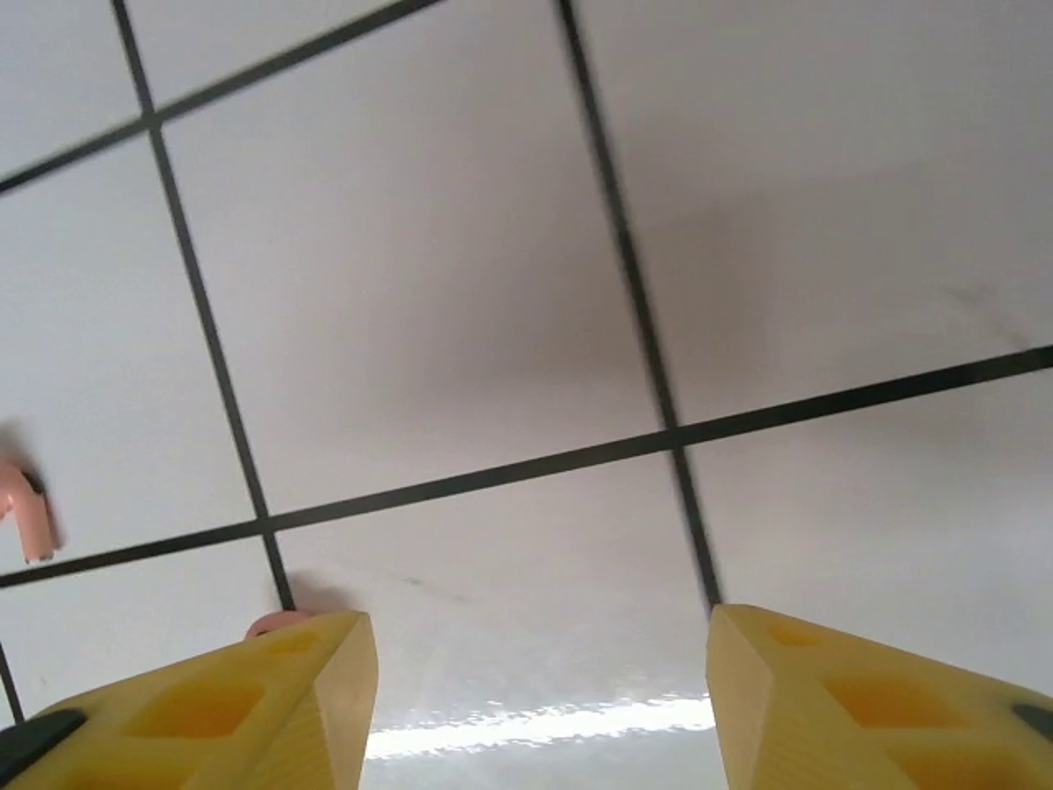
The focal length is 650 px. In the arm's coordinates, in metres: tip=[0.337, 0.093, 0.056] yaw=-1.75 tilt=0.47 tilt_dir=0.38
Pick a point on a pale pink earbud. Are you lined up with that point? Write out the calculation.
Pale pink earbud: at (38, 550)
Where the gripper would land: (595, 548)
Gap right in the picture ≈ -0.146 m
Gap up in the picture ≈ -0.008 m
Picture right, in the arm's axes = (cos(yaw), sin(yaw)) = (cos(-1.75), sin(-1.75)) = (-0.178, -0.984)
Picture up, in the arm's axes = (-sin(yaw), cos(yaw)) = (0.984, -0.178)
Move = gap right * picture right + gap up * picture up = -0.146 * (-0.178, -0.984) + (-0.008) * (0.984, -0.178) = (0.018, 0.145) m
New position = tip + move = (0.337, 0.093) + (0.018, 0.145) = (0.355, 0.238) m
Length of the move = sqrt(0.018^2 + 0.145^2) = 0.146 m
Lined up (within 0.02 m)? 0.146 >= 0.02, so no
